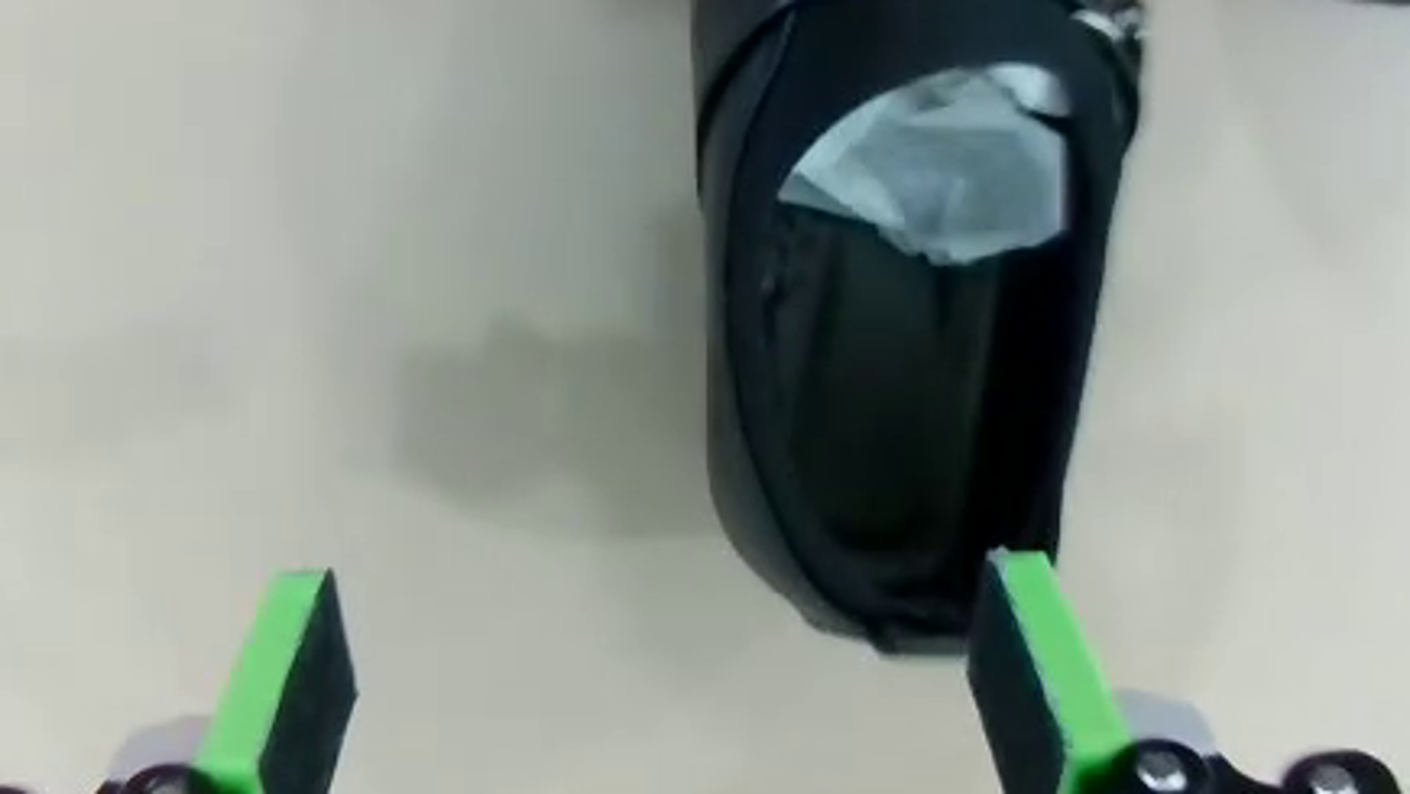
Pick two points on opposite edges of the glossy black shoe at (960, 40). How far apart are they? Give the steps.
True size ~ 7.8 cm
Endpoints: (693, 58), (1137, 29)
Size in pixels = sqrt((1137 - 693)**2 + (58 - 29)**2) = 445 px
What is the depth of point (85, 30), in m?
0.253
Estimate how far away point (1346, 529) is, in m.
0.303
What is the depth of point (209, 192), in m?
0.262
